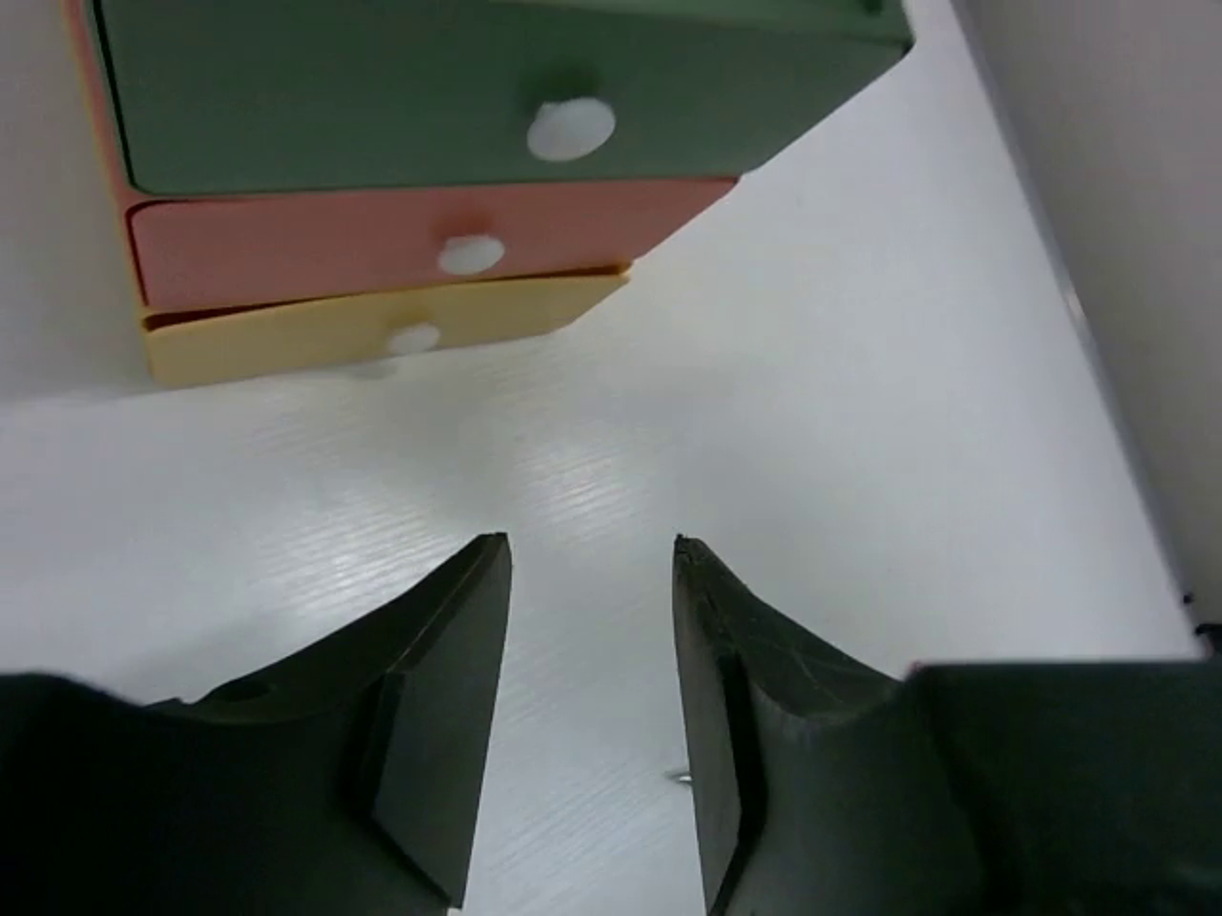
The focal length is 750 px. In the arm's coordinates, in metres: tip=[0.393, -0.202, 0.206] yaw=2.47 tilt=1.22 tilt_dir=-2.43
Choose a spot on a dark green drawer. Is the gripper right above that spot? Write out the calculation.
Dark green drawer: at (243, 96)
Where the gripper would land: (384, 626)
Gap right in the image ≈ -0.073 m
Gap up in the image ≈ 0.082 m
Image right, in the arm's axes = (cos(yaw), sin(yaw)) = (cos(2.47), sin(2.47)) = (-0.783, 0.622)
Image up, in the arm's axes = (-sin(yaw), cos(yaw)) = (-0.622, -0.783)
Move = gap right × image right + gap up × image up = -0.073 × (-0.783, 0.622) + 0.082 × (-0.622, -0.783) = (0.006, -0.110) m
New position = tip + move = (0.393, -0.202) + (0.006, -0.110) = (0.399, -0.312) m
Length of the move = √(0.006² + (-0.110)²) = 0.110 m
Lined up (within 0.02 m)? 0.110 ≥ 0.02, so no
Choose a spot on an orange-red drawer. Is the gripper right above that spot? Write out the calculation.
Orange-red drawer: at (287, 247)
Where the gripper would land: (384, 626)
Gap right in the image ≈ -0.060 m
Gap up in the image ≈ 0.092 m
Image right, in the arm's axes = (cos(yaw), sin(yaw)) = (cos(2.47), sin(2.47)) = (-0.783, 0.622)
Image up, in the arm's axes = (-sin(yaw), cos(yaw)) = (-0.622, -0.783)
Move = gap right × image right + gap up × image up = -0.060 × (-0.783, 0.622) + 0.092 × (-0.622, -0.783) = (-0.010, -0.109) m
New position = tip + move = (0.393, -0.202) + (-0.010, -0.109) = (0.383, -0.311) m
Length of the move = √((-0.010)² + (-0.109)²) = 0.109 m
Lined up (within 0.02 m)? 0.109 ≥ 0.02, so no
